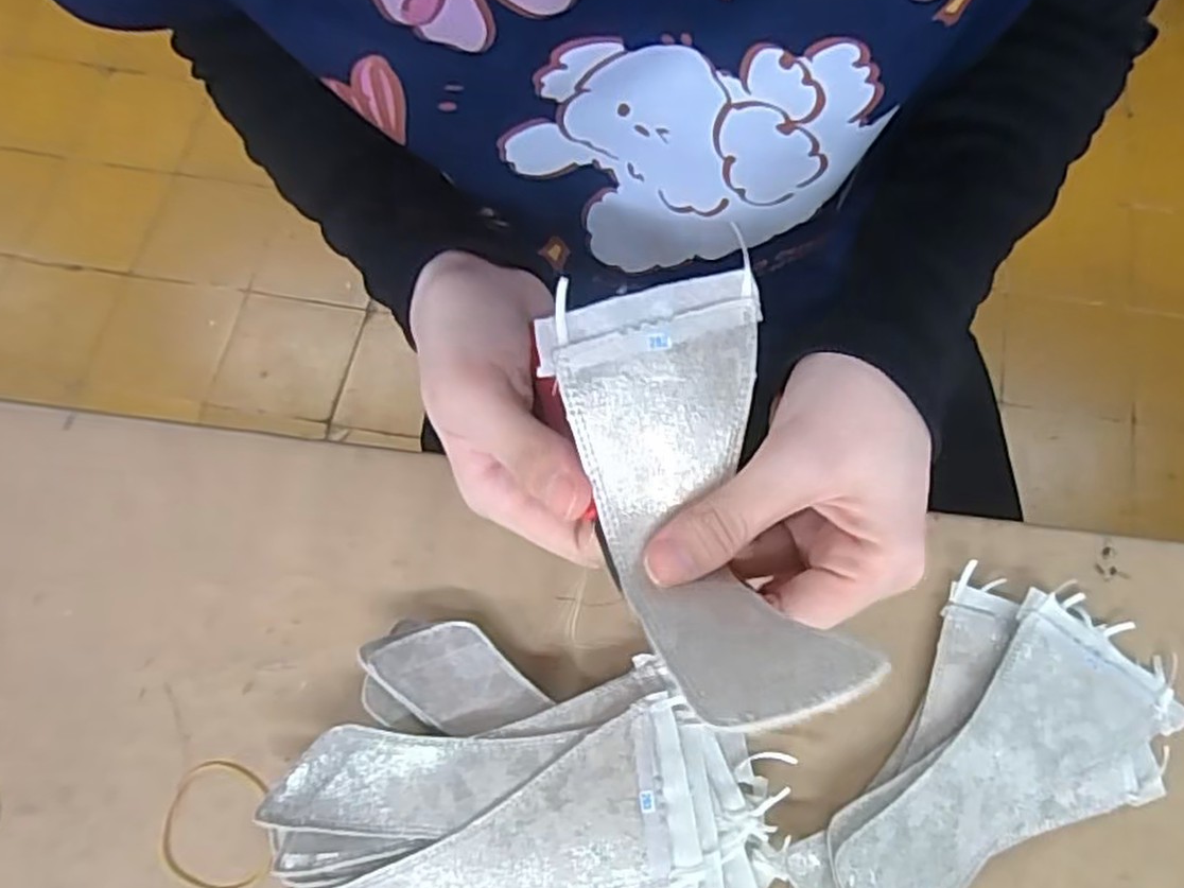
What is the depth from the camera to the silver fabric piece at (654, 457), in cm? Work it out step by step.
Edges: (635, 292), (781, 727)
Actual size parallel to the image plane ≈ 12.8 cm
Size in pixels = √((781 − 635)² + (727 − 292)²) = 459 px
Focal length ≈ 800 px
Depth = focal length × actual size ÷ size in pixels = 800 × 12.8 ÷ 459 = 22.3 cm
